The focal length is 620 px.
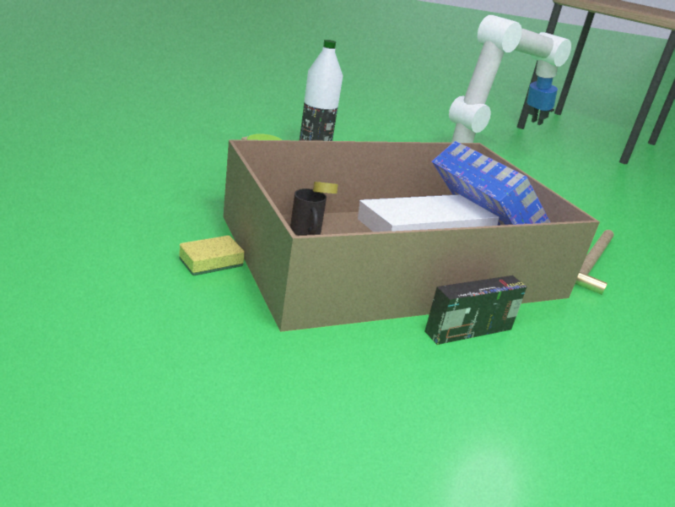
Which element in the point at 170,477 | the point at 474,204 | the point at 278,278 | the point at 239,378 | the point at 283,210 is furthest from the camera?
the point at 283,210

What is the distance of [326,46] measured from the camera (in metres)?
1.501

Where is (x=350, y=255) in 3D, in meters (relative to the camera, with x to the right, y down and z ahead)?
(0.020, 0.003, 0.955)

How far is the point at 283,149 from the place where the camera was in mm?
1257

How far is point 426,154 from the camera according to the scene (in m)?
1.399

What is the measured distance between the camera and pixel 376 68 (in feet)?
9.052

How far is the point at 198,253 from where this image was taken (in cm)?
108.7

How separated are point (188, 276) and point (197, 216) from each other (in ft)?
0.760

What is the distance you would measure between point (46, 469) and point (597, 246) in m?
1.182

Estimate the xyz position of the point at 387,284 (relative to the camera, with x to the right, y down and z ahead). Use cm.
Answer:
(8.3, 5.1, 101.5)

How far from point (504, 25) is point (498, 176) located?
56.4 cm

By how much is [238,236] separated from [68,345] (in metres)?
0.398

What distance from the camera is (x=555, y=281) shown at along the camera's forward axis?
117.7cm

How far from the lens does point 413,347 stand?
3.275 ft

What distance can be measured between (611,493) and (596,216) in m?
0.977

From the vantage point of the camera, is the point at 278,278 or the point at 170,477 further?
the point at 278,278

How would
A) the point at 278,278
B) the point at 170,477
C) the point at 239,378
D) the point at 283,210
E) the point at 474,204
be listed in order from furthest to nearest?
the point at 283,210 → the point at 474,204 → the point at 278,278 → the point at 239,378 → the point at 170,477

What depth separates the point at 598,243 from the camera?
1.408 m

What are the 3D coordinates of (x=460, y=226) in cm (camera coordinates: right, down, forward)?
(22.4, -5.0, 112.4)

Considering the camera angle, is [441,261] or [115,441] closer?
[115,441]

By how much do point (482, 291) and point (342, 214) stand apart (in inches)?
18.35

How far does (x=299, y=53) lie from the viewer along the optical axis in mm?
2784
